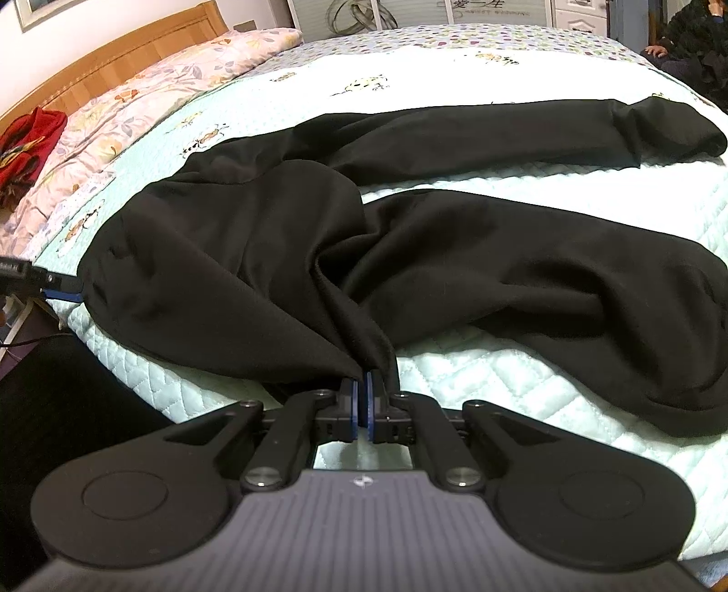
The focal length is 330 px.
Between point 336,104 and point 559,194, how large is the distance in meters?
0.428

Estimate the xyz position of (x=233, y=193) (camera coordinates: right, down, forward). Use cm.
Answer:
(-10.7, -8.5, 25.8)

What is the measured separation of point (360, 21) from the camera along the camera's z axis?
2.081 metres

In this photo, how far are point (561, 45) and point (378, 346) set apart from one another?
121.0 centimetres

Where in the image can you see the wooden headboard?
(114, 50)

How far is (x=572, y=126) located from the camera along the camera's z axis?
28.5 centimetres

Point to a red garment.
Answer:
(27, 145)

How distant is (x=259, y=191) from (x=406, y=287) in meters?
0.146

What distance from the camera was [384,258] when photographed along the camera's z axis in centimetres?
18.5

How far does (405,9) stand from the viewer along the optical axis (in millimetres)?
1892

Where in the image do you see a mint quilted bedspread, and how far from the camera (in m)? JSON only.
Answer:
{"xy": [524, 378], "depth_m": 0.161}

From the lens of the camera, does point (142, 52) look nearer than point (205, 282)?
No

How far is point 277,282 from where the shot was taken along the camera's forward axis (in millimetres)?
188

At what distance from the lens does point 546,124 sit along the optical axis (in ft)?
0.952

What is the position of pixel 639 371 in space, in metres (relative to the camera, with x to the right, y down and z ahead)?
(0.149, 0.041, 0.134)

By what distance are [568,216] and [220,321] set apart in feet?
0.726

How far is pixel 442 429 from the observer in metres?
0.078

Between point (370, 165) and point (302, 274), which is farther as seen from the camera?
point (370, 165)

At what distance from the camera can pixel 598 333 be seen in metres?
0.141

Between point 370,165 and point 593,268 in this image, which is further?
point 370,165
